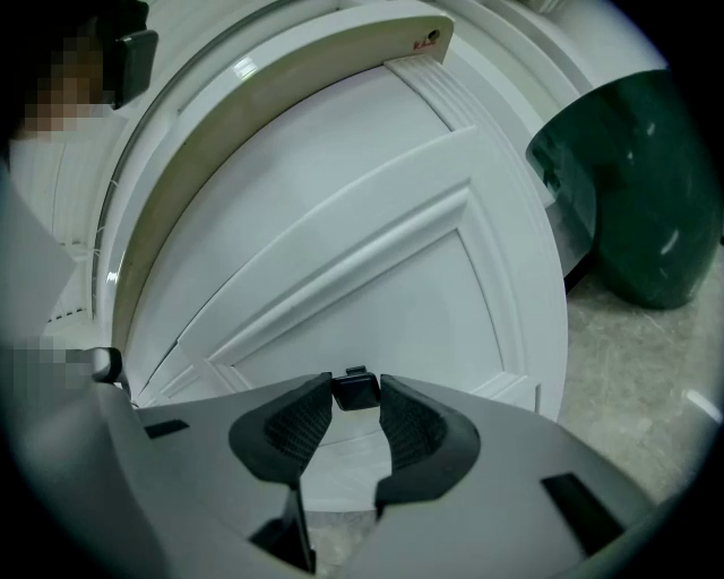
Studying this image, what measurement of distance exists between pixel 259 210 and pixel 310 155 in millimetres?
52

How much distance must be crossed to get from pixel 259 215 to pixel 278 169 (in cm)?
3.5

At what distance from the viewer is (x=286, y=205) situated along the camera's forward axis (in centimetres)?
10.3

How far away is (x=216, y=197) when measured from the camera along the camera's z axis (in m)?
0.102

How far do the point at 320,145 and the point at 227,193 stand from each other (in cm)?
8.0

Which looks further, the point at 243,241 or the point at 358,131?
the point at 243,241

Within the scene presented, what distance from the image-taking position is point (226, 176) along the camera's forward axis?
0.098 meters

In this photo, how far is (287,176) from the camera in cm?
9.9

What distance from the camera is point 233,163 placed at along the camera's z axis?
3.78 inches

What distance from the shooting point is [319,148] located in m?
0.093

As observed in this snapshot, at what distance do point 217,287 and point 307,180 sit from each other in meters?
0.114

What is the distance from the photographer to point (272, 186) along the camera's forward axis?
3.94 inches

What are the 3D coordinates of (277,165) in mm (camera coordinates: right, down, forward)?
(-58, -88, 97)

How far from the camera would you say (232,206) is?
104mm

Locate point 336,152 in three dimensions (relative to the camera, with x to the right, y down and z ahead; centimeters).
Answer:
(-1.6, -9.1, 9.4)
